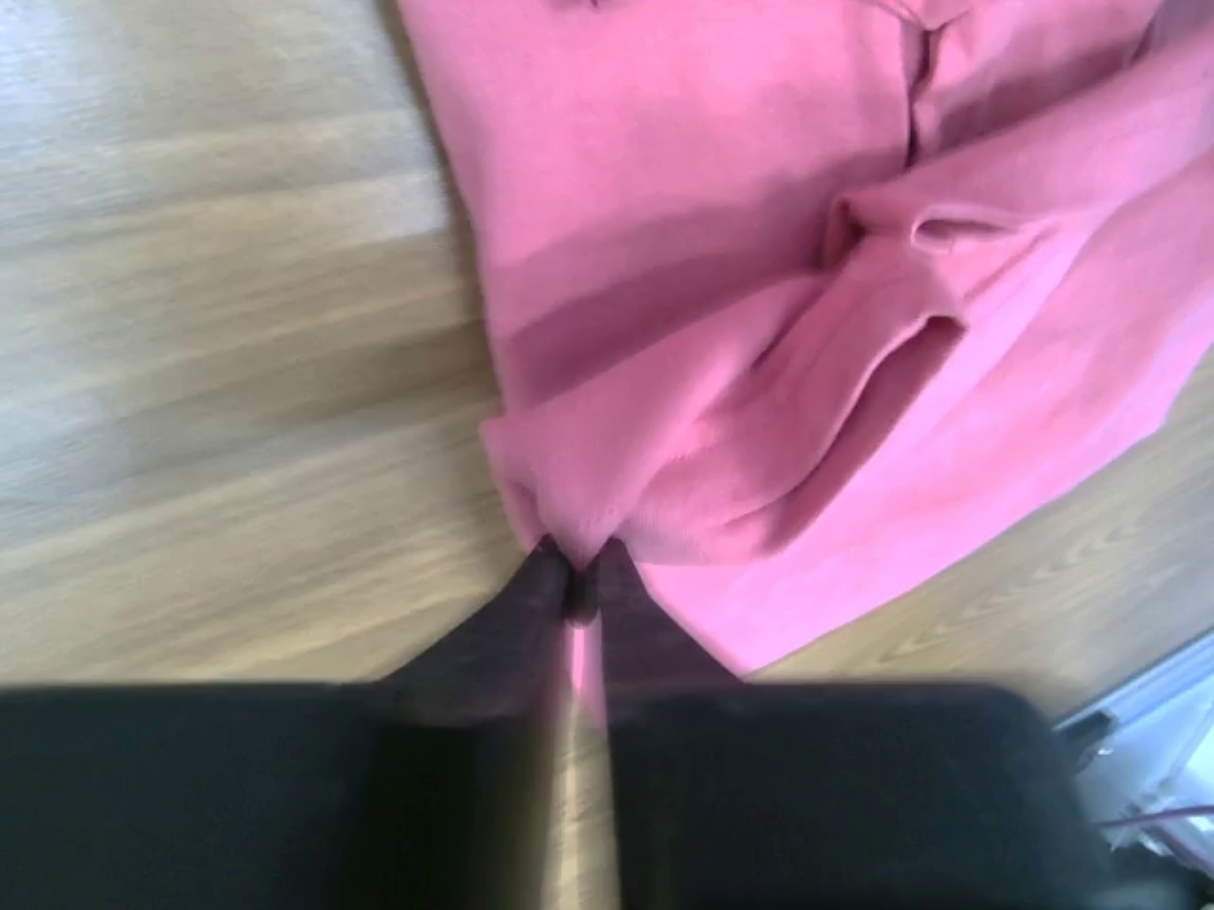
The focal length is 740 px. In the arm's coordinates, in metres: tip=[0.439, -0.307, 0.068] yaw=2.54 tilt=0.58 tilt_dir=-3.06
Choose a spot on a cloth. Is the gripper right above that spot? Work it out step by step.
Cloth: pixel (848, 273)
Going straight down, the gripper lands at: (508, 452)
Offset right in the image ≈ 0.068 m
Offset up in the image ≈ 0.044 m
Image right, in the arm's axes = (cos(yaw), sin(yaw)) = (cos(2.54), sin(2.54)) = (-0.824, 0.566)
Image up, in the arm's axes = (-sin(yaw), cos(yaw)) = (-0.566, -0.824)
Move = offset right × image right + offset up × image up = 0.068 × (-0.824, 0.566) + 0.044 × (-0.566, -0.824) = (-0.081, 0.002) m
Goal = tip + move = (0.439, -0.307) + (-0.081, 0.002) = (0.358, -0.305) m
Distance to move = √((-0.081)² + 0.002²) = 0.081 m
Lined up (within 0.02 m)? 0.081 ≥ 0.02, so no
